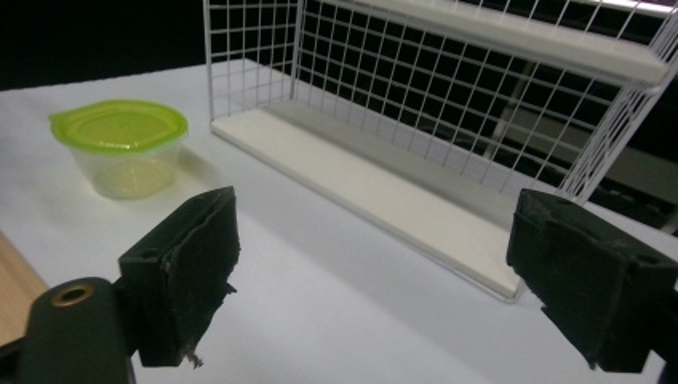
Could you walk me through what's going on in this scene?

Two dark, worn gripper jaws frame the view over a white tabletop. Behind them stands a white wire-mesh rack with pale shelf boards, and a clear container with a lime-green lid sits to the left. The background is mostly dark, and a bit of light wood shows at the left edge.

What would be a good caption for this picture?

A robot gripper reaches over a white table toward a wire-mesh shelf, with a green-lidded plastic container off to the left.

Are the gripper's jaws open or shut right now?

The jaws are open, with a wide gap between them.

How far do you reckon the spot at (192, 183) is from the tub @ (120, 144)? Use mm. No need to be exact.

84

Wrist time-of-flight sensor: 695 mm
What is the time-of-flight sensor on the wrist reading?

The wrist time-of-flight sensor reads 695 mm.

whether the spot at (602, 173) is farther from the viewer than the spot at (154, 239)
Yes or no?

Yes.

